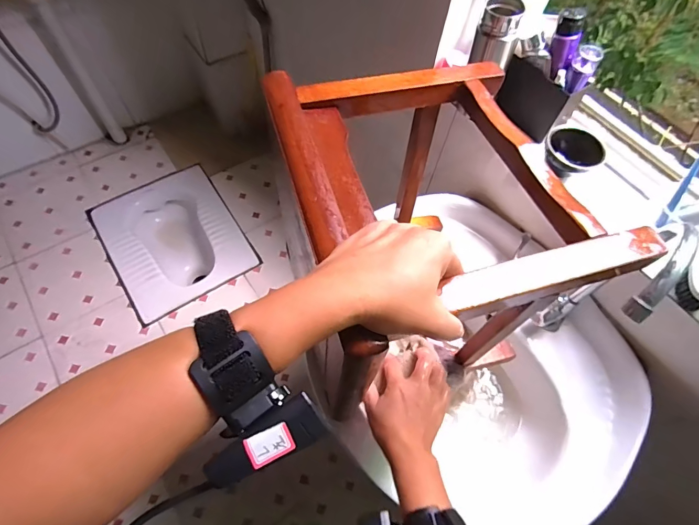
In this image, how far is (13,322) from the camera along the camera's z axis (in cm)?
115.1

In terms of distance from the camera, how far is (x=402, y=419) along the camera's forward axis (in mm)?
455

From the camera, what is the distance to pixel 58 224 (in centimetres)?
134.1

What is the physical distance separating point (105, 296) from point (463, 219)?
44.55 inches

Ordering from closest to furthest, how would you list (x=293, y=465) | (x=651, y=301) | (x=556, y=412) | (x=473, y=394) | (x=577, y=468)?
1. (x=651, y=301)
2. (x=577, y=468)
3. (x=556, y=412)
4. (x=473, y=394)
5. (x=293, y=465)

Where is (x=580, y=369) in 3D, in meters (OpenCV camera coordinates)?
(0.372, 0.172, 0.624)

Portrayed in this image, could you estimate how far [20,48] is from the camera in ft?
3.954

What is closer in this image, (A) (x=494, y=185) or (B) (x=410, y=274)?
(B) (x=410, y=274)

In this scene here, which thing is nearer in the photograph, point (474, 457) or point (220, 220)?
point (474, 457)

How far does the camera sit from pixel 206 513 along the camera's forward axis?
1150 mm

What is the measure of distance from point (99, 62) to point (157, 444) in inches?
64.47

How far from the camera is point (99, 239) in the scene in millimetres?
1322

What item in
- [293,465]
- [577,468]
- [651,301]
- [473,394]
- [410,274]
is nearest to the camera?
[410,274]

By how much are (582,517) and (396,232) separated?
51.2 centimetres

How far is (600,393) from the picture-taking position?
2.002 feet

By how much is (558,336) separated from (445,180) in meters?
0.366

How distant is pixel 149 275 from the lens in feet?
4.169

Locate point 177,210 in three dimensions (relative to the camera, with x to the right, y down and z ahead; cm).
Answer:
(-64.3, -19.6, 144.7)

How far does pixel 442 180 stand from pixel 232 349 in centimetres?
69.6

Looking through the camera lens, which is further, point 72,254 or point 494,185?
point 72,254

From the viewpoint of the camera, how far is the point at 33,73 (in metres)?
1.271

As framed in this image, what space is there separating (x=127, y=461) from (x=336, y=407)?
0.381m

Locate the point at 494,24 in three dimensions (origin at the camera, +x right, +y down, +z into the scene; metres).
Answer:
(0.205, -0.336, 0.546)
